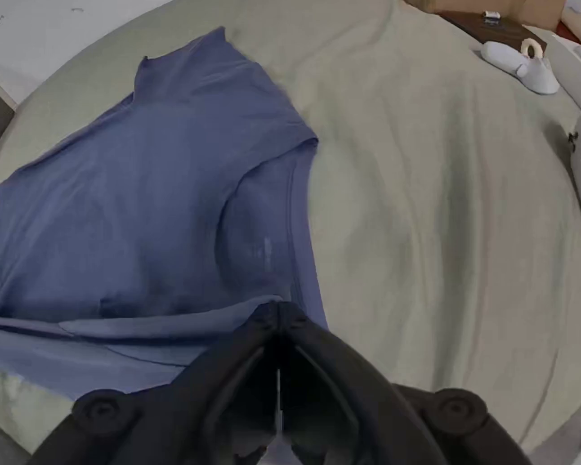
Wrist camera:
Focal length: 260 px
Between the point at (x=171, y=398) and the point at (x=427, y=95), the nearer to the camera turns out to be the point at (x=171, y=398).
The Euclidean distance from the point at (x=427, y=95) to the point at (x=171, y=398) measures 31 cm.
Of the two, the point at (x=462, y=290) and the point at (x=120, y=46), the one nearest the camera is the point at (x=462, y=290).
The point at (x=384, y=198) is at a depth of 19 cm.
